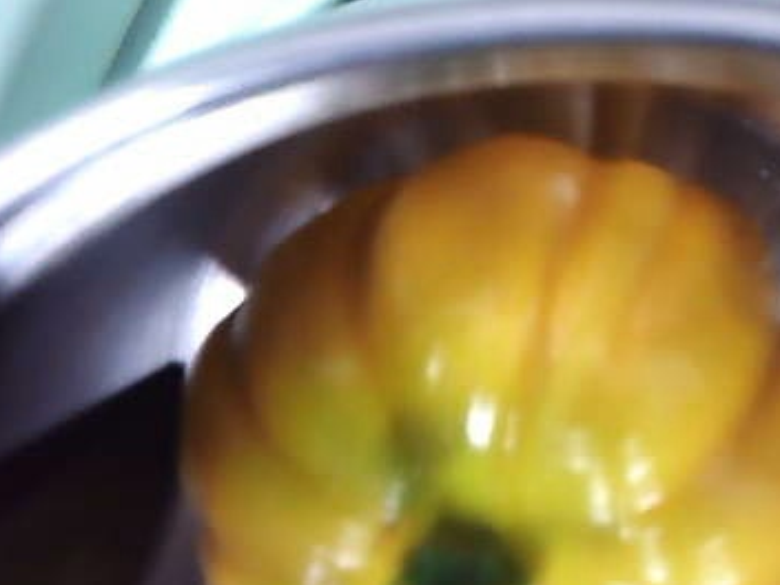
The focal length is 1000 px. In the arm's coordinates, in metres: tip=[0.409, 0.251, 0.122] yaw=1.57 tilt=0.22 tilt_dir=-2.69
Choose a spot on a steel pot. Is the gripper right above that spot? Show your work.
Steel pot: at (532, 32)
Spot straight below the gripper: (535, 391)
Offset right in the picture: about -0.002 m
Offset up in the picture: about 0.043 m
Picture right, in the arm's axes = (cos(yaw), sin(yaw)) = (cos(1.57), sin(1.57)) = (0.001, 1.000)
Picture up, in the arm's axes = (-sin(yaw), cos(yaw)) = (-1.000, 0.001)
Move = offset right * picture right + offset up * picture up = -0.002 * (0.001, 1.000) + 0.043 * (-1.000, 0.001) = (-0.043, -0.002) m
Target = tip + move = (0.409, 0.251) + (-0.043, -0.002) = (0.366, 0.249) m
Distance to move = sqrt((-0.043)^2 + (-0.002)^2) = 0.043 m
Lined up (within 0.02 m)? 0.043 >= 0.02, so no
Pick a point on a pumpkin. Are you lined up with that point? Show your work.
Pumpkin: at (532, 291)
Spot straight below the gripper: (535, 391)
Offset right in the picture: about 0.002 m
Offset up in the picture: about 0.020 m
Picture right, in the arm's axes = (cos(yaw), sin(yaw)) = (cos(1.57), sin(1.57)) = (0.001, 1.000)
Picture up, in the arm's axes = (-sin(yaw), cos(yaw)) = (-1.000, 0.001)
Move = offset right * picture right + offset up * picture up = 0.002 * (0.001, 1.000) + 0.020 * (-1.000, 0.001) = (-0.020, 0.002) m
Target = tip + move = (0.409, 0.251) + (-0.020, 0.002) = (0.389, 0.253) m
Distance to move = sqrt((-0.020)^2 + 0.002^2) = 0.02010 m
Lined up (within 0.02 m)? 0.02010 >= 0.02, so no
